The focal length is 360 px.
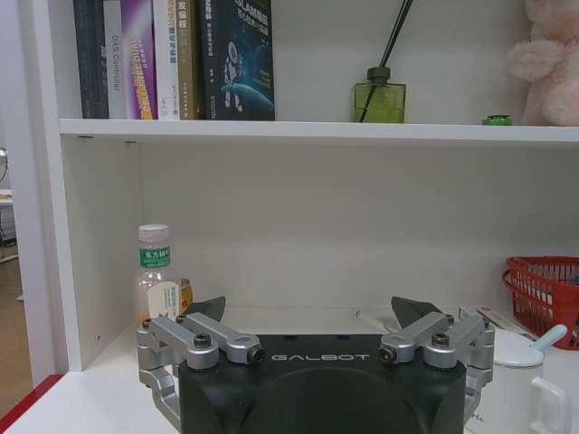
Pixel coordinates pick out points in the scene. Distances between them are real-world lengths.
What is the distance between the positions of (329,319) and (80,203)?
1.473 feet

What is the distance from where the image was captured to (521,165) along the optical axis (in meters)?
0.661

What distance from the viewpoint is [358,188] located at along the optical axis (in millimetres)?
667

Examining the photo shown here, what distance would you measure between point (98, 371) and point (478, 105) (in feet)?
2.483

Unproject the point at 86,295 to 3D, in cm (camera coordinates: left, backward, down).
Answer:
(28.4, -48.9, 10.0)

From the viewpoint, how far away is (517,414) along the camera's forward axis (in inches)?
14.10

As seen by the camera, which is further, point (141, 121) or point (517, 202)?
point (517, 202)

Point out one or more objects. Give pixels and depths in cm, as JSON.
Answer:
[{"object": "mug", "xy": [516, 384], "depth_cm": 35.5}]

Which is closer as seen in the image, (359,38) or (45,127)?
(45,127)

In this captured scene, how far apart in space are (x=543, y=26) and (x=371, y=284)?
518 millimetres

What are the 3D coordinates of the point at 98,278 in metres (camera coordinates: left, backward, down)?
(0.283, -0.518, 0.080)

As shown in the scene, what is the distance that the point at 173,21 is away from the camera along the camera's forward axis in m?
0.449

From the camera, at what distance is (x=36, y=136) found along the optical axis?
660mm

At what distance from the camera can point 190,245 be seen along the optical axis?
68.7 cm

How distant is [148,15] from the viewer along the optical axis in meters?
0.463

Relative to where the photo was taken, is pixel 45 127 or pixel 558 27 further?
pixel 558 27

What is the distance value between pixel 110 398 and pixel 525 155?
0.775 metres

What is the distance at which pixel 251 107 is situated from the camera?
0.548 meters
